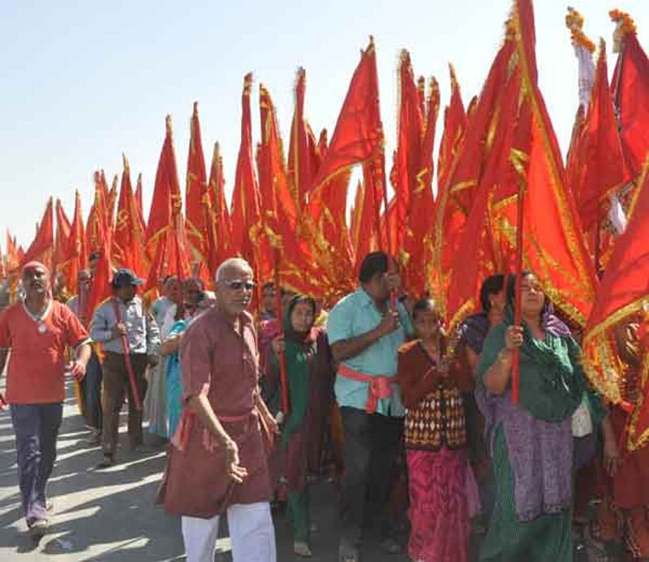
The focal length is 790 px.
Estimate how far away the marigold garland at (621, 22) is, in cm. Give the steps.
Edges: (614, 8), (634, 33)
Real size ≈ 21.7 cm
Size in pixels = √((634 - 614)² + (33 - 8)²) = 32 px
Depth = focal length · real size / size in pixels = 790 · 21.7 / 32 = 535.7 cm
